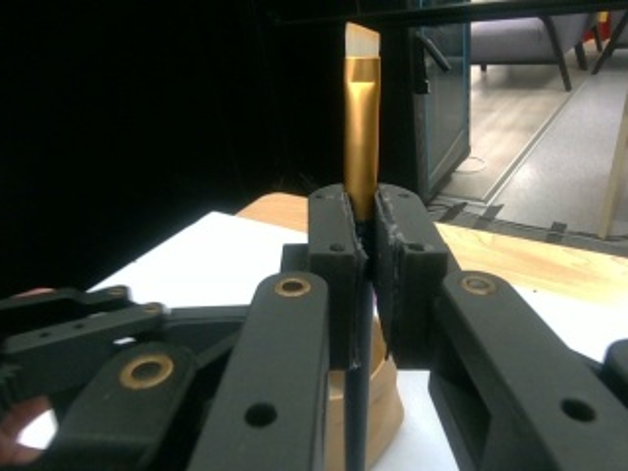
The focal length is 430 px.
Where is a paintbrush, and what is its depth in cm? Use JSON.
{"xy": [362, 138], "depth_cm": 10.2}
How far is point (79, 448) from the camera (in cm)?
4.5
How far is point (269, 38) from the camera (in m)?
1.31
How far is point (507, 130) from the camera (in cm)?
250.1
